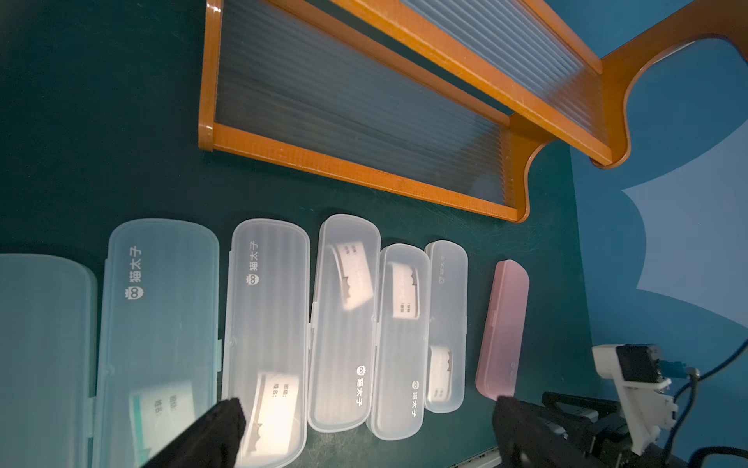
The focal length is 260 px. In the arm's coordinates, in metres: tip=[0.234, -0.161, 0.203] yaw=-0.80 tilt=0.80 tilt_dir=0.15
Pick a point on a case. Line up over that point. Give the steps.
Case: pixel (344, 311)
Going straight down, the gripper lands at: (274, 332)
Offset right in the picture ≈ 0.072 m
Offset up in the picture ≈ 0.015 m
Picture right, in the arm's axes = (cos(yaw), sin(yaw)) = (cos(-0.80), sin(-0.80)) = (0.697, -0.717)
Picture up, in the arm's axes = (-sin(yaw), cos(yaw)) = (0.717, 0.697)
Move = offset right · picture right + offset up · picture up = 0.072 · (0.697, -0.717) + 0.015 · (0.717, 0.697) = (0.061, -0.041) m
New position = tip + move = (0.234, -0.161) + (0.061, -0.041) = (0.295, -0.202) m
Length of the move = √(0.061² + (-0.041)²) = 0.073 m
Lined up before the move (within 0.02 m)? 0.073 ≥ 0.02, so no
